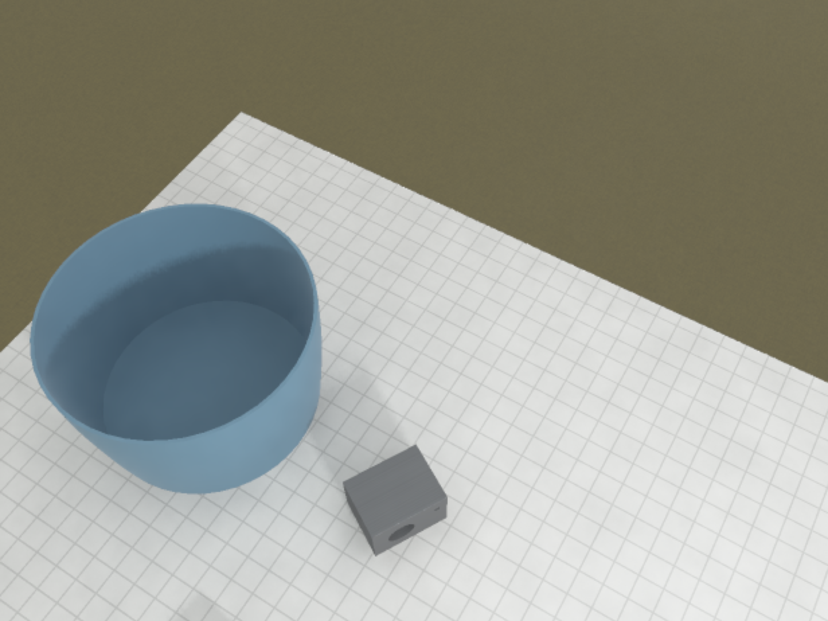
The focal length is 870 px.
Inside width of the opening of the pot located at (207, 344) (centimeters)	25
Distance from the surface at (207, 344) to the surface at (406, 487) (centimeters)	29
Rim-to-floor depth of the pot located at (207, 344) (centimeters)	15
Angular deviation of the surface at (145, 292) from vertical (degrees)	7
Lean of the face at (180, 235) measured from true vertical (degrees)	4
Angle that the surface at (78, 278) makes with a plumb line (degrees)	3
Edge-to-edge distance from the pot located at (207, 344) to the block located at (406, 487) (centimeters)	7
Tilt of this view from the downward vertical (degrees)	33
